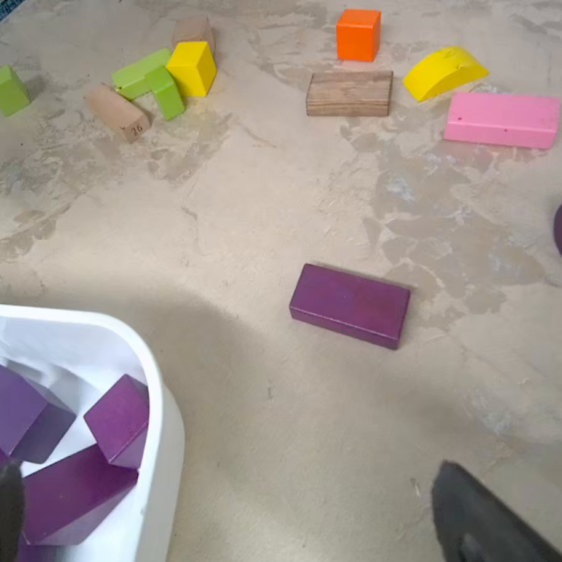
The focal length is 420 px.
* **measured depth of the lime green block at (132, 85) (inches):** 15.0
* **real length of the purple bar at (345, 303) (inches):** 2.3
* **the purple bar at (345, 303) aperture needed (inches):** 1.3
